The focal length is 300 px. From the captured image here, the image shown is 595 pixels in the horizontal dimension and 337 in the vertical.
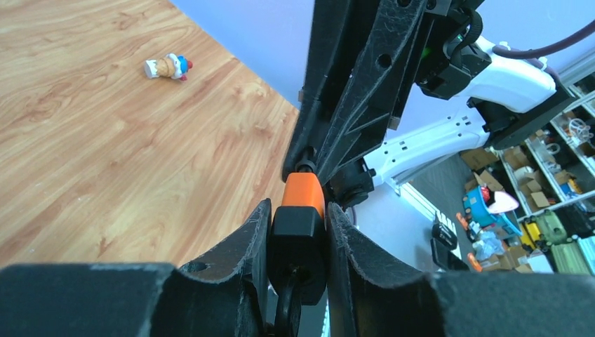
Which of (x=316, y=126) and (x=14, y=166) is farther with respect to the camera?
(x=14, y=166)

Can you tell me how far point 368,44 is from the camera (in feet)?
0.545

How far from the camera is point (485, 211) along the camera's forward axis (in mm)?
3358

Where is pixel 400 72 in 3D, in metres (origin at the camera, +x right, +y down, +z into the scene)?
(0.058, -0.059, 0.180)

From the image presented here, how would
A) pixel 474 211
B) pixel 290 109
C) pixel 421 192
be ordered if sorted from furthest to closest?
1. pixel 474 211
2. pixel 421 192
3. pixel 290 109

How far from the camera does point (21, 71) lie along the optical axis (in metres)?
0.379

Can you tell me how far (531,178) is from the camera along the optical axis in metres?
4.000

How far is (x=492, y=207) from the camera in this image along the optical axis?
11.176 ft

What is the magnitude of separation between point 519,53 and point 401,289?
423 millimetres

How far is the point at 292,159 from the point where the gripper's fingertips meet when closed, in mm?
28

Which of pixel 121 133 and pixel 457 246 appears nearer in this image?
pixel 121 133

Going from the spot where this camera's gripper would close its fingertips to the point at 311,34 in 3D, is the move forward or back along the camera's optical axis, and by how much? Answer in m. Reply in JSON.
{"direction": "forward", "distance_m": 0.025}

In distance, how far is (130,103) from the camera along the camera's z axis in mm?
456

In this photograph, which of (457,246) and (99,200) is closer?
(99,200)

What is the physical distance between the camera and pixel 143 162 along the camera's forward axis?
42.2 cm

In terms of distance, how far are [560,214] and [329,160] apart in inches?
176.56

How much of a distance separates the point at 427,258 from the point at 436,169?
10.260 ft

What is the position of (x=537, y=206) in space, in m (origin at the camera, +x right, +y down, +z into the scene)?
(2.926, 0.435, 3.750)

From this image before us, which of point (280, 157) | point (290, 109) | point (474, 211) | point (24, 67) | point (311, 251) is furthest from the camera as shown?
point (474, 211)

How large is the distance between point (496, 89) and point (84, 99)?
1.780 feet

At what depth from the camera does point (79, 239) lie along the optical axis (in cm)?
32.7

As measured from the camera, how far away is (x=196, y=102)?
21.50 inches

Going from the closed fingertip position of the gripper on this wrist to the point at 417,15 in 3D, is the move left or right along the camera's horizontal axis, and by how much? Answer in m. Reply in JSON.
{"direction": "right", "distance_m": 0.062}

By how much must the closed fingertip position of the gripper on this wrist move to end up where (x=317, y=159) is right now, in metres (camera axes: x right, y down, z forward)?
(0.009, -0.024, 0.014)

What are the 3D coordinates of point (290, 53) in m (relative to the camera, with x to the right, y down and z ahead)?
(-0.030, -0.288, 0.742)

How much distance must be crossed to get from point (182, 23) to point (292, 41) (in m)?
0.245

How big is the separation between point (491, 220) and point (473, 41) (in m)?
3.700
